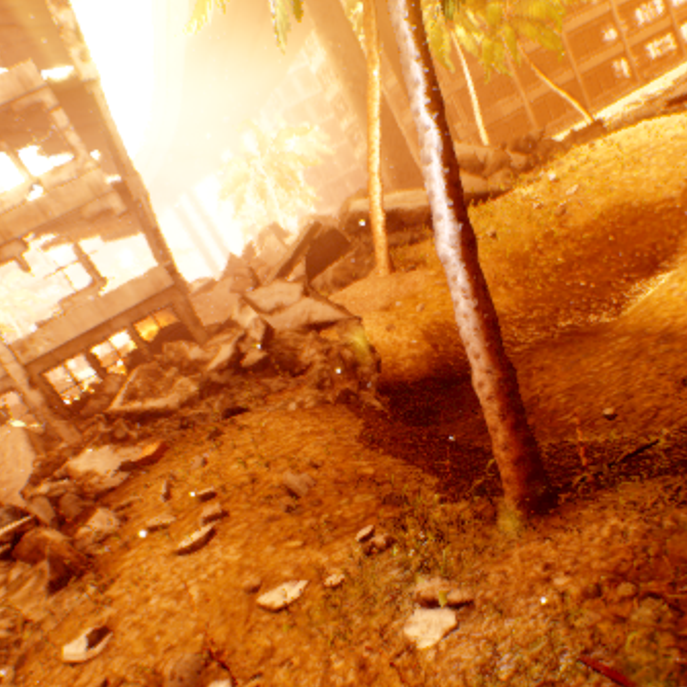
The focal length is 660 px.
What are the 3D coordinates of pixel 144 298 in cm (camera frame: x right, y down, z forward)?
(-577, -120, 2073)

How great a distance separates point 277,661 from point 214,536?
10.2 ft

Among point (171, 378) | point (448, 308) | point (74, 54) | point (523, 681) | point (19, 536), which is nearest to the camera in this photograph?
point (523, 681)

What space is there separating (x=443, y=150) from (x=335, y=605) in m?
4.57

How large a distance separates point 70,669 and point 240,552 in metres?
2.11

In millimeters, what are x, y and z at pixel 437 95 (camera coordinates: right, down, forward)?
(1002, -2479, 6931)

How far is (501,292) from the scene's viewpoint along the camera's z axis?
17.2 meters

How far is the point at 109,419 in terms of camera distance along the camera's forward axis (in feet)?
46.3

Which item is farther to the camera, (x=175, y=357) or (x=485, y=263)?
(x=485, y=263)

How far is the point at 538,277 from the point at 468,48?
23151mm

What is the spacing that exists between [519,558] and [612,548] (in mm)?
827

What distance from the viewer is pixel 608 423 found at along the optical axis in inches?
379

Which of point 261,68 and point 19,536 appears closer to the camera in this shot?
point 19,536

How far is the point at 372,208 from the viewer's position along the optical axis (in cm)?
1788

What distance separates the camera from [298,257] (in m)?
21.3

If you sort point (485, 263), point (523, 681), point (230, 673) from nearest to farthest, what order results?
1. point (523, 681)
2. point (230, 673)
3. point (485, 263)

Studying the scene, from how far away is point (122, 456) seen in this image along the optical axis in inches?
524

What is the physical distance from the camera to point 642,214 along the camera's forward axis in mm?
17827

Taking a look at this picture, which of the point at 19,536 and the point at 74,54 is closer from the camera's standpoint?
the point at 19,536

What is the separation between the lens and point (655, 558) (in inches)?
182

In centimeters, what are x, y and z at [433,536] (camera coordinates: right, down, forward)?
(93, 196, 640)

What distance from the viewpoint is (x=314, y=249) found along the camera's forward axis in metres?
22.8

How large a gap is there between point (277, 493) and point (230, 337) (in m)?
10.9
